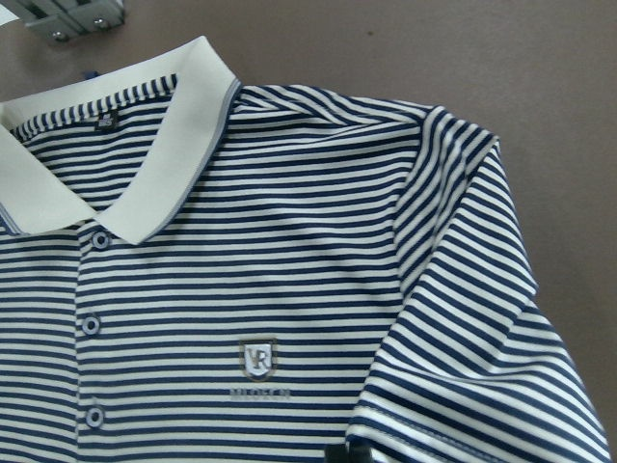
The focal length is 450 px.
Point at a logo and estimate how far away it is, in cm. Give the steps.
Location: (257, 352)
Endpoints: (258, 340), (258, 381)
Span in pixels = 381 − 340 = 41 px
Real span ≈ 2.1 cm
Depth = focal length × real span / span in pixels = 450 × 2.1 / 41 = 23.0 cm
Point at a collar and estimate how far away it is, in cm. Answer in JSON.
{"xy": [37, 204], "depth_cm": 27.1}
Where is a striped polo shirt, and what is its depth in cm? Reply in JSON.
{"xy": [254, 274], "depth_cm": 24.1}
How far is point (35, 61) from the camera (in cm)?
31.6
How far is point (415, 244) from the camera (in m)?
0.218
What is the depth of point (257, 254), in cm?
24.4
